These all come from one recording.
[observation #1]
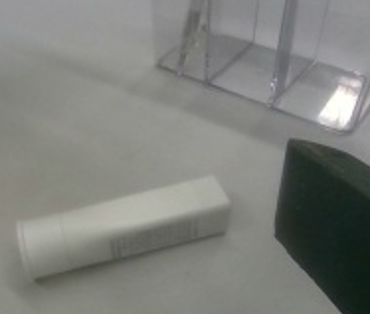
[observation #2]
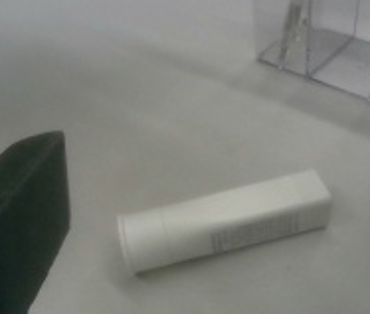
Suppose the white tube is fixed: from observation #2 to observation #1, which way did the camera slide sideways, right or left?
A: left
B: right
B
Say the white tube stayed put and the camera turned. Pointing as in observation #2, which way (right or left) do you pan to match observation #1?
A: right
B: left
A
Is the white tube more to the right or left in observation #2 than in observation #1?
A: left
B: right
B
